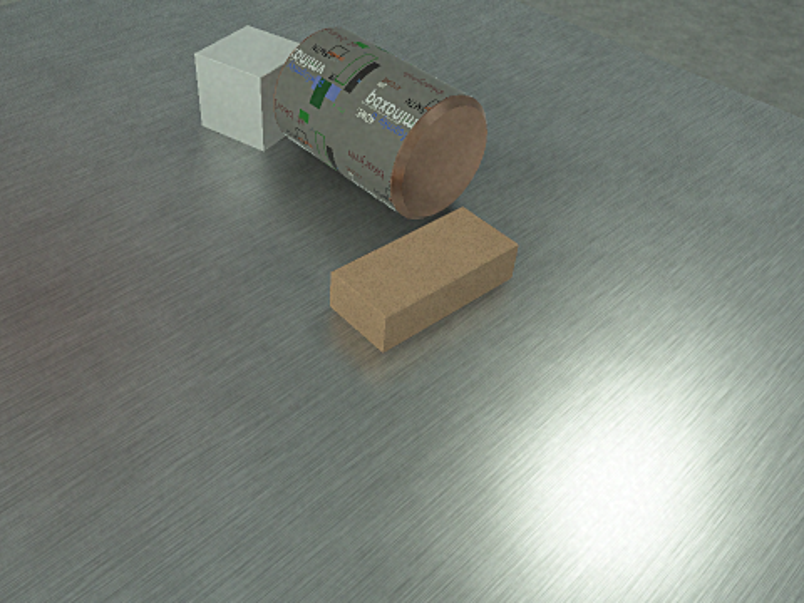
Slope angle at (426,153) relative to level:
90°
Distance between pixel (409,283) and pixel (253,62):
191 mm
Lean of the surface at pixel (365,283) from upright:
90°
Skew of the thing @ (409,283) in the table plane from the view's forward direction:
45°
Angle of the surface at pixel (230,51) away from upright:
90°
